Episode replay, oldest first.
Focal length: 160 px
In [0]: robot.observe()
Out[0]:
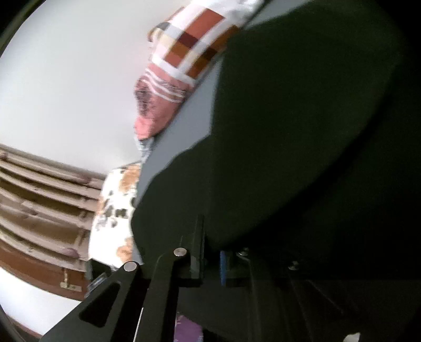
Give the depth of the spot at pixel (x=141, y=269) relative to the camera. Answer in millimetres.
Roughly 70 mm.
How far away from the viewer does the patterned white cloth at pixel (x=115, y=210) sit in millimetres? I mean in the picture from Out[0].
Roughly 748 mm.
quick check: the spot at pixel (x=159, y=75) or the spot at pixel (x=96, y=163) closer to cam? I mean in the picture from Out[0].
The spot at pixel (x=159, y=75).
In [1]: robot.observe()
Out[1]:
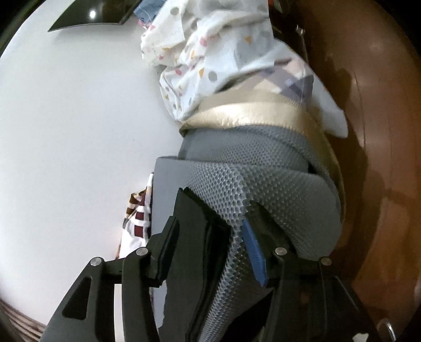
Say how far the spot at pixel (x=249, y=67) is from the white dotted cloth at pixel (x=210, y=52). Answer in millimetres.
Roughly 136 mm.
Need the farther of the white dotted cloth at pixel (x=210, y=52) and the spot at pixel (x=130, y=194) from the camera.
The spot at pixel (x=130, y=194).
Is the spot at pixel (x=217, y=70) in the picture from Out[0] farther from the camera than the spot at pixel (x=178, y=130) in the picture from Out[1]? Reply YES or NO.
NO.
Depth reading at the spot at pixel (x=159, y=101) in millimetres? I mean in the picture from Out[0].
Roughly 404 mm.
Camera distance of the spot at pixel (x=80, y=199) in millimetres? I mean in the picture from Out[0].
Roughly 876 mm.
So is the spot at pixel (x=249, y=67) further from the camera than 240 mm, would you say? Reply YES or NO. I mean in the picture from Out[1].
YES.
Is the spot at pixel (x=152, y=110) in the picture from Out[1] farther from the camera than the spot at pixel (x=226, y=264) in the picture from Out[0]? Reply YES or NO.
YES.
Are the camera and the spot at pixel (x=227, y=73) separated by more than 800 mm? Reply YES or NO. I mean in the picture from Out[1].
NO.
